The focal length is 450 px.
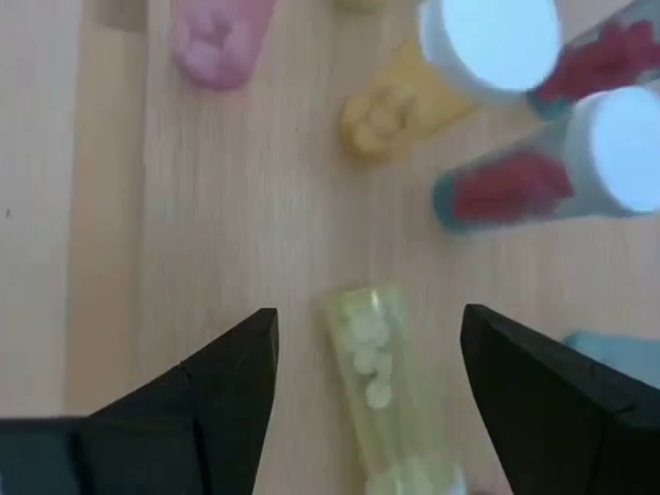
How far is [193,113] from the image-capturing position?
4.86 inches

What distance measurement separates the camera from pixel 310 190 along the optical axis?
0.13m

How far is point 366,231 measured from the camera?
0.451ft

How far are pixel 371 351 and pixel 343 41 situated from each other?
0.314 ft

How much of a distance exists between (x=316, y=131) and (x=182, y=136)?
0.04 metres

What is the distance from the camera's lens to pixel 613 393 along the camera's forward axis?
2.50 inches

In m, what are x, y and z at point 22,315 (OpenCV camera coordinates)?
(-0.101, 0.022, 0.146)

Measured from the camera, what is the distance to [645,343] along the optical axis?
0.451ft

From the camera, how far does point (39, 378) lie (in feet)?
0.48

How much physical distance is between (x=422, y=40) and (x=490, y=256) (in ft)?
0.29

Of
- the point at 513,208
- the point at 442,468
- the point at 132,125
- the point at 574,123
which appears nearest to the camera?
the point at 574,123

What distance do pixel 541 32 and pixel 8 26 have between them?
167 millimetres

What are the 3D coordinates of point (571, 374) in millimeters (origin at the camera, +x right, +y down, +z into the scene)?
(38, 20, 69)

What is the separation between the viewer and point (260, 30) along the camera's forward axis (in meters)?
0.13

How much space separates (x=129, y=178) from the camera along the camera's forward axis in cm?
15.9

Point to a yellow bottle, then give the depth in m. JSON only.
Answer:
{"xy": [367, 360], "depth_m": 0.134}

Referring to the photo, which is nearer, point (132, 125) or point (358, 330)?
point (358, 330)

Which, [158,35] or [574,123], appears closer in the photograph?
[574,123]
